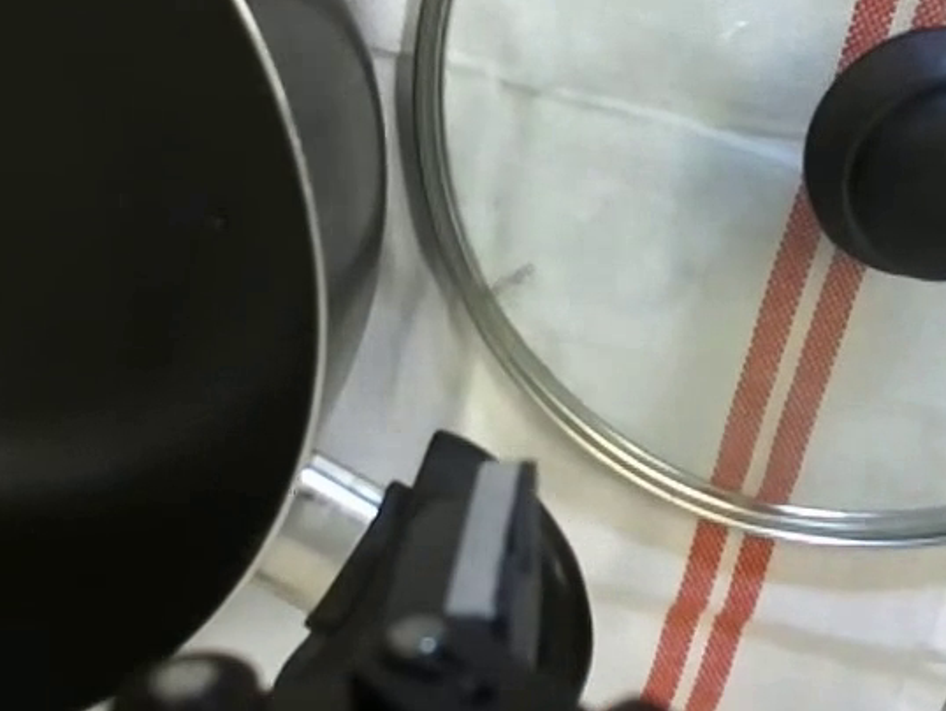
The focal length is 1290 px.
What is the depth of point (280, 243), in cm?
34.0
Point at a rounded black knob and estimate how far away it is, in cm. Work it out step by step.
Location: (932, 145)
Edges: (934, 29), (934, 280)
Apparent size = 280 - 29 = 251 px
Physical size ≈ 5.6 cm
Distance = focal length * physical size / apparent size = 1290 * 5.6 / 251 = 28.8 cm
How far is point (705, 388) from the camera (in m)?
0.366
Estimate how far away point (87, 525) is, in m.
0.345
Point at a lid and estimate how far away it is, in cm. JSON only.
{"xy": [925, 60], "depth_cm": 28.1}
